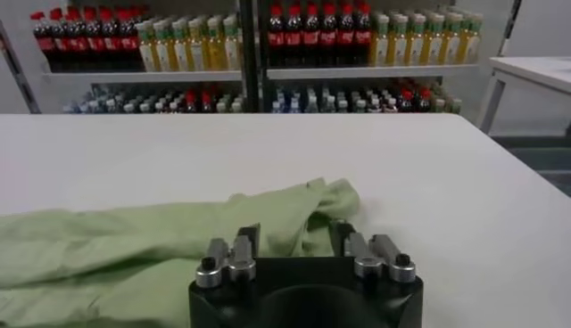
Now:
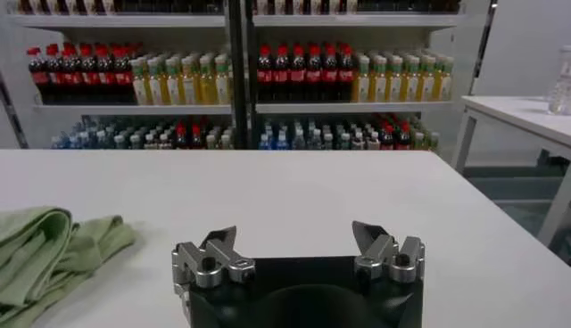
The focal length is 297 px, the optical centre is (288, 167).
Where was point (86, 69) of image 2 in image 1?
[91, 34]
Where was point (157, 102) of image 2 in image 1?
[165, 69]
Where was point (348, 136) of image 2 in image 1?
[364, 103]
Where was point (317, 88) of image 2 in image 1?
[331, 52]
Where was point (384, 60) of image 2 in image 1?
[405, 18]
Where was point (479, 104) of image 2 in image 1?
[510, 65]
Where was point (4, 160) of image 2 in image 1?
[9, 126]
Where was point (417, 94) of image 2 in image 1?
[439, 57]
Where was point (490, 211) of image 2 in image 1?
[524, 178]
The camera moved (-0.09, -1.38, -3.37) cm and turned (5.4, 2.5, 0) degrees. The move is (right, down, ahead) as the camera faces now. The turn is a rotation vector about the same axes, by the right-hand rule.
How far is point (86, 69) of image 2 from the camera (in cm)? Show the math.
Match in image 1: (91, 34)
Lens distortion: small
With the camera's turn undone = (91, 34) rotated by (-5.4, -2.5, 0) degrees = (80, 63)
Shift in x = 80 - 86 = -6 px, too small to triangulate
Depth ≈ 126.3 cm
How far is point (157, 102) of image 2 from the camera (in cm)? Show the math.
Match in image 1: (165, 69)
Lens distortion: small
With the camera's turn undone = (165, 69) rotated by (-5.4, -2.5, 0) degrees = (153, 98)
Shift in x = 153 - 157 = -4 px, too small to triangulate
Depth ≈ 131.6 cm
